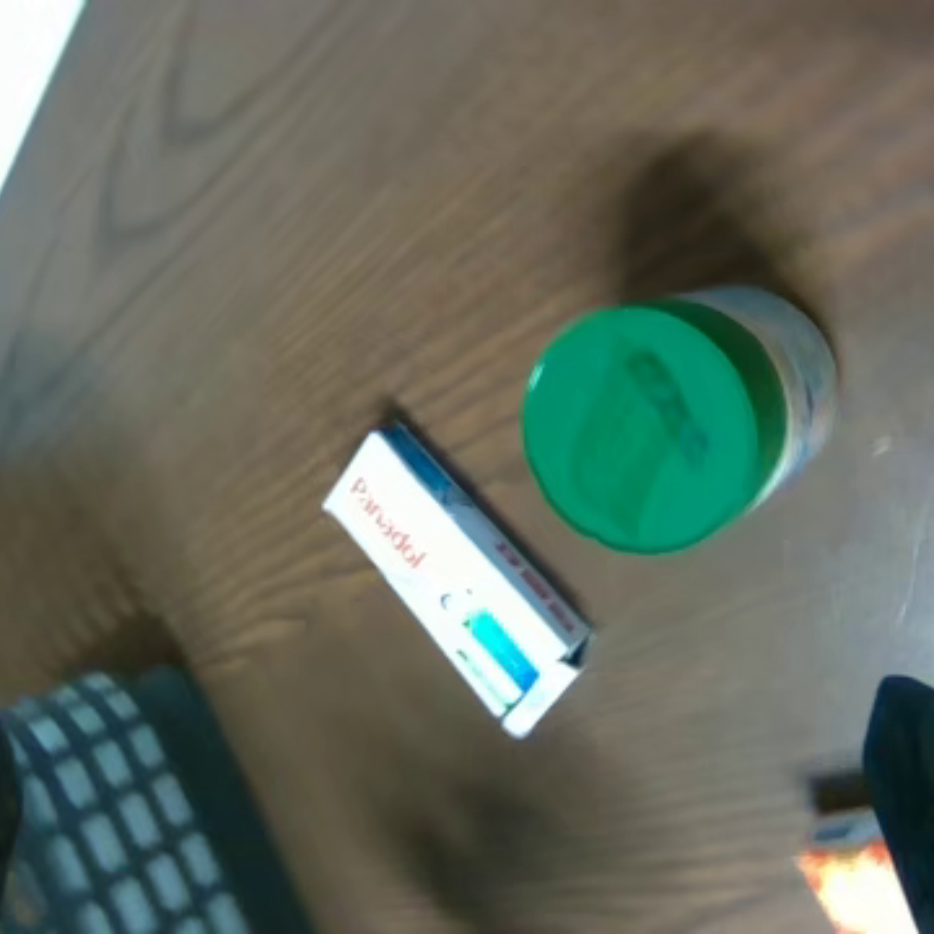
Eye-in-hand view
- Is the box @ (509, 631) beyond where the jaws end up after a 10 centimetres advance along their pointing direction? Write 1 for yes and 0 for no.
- 1
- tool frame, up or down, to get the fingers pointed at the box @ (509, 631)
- down
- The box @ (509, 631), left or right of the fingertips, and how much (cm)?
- right by 3.3 centimetres
